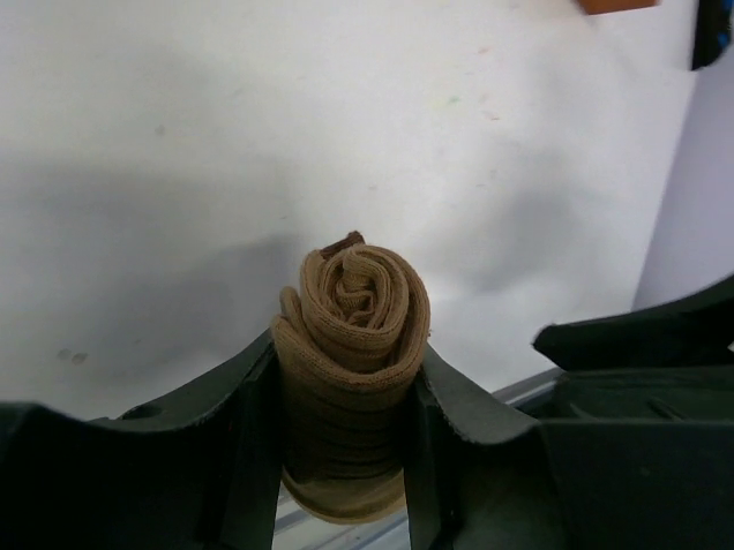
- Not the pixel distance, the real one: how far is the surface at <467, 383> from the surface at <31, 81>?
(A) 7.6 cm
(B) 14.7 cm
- (B) 14.7 cm
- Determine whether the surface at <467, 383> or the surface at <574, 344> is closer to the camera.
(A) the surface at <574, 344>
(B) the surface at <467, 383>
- (B) the surface at <467, 383>
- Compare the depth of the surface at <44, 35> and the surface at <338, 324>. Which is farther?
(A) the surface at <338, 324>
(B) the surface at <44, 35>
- (B) the surface at <44, 35>
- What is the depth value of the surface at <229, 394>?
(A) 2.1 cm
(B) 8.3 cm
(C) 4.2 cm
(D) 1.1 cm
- (B) 8.3 cm
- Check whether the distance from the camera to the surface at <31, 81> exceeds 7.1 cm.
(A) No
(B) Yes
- (B) Yes
